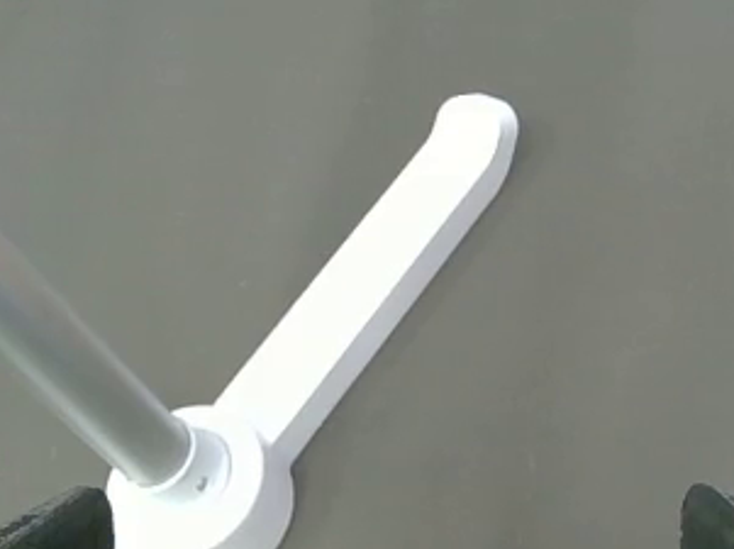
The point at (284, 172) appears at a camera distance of 42 cm.
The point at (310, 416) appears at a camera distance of 33 cm.
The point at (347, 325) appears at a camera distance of 34 cm.
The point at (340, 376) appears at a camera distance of 34 cm.
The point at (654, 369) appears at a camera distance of 32 cm.
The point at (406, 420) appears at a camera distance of 33 cm.
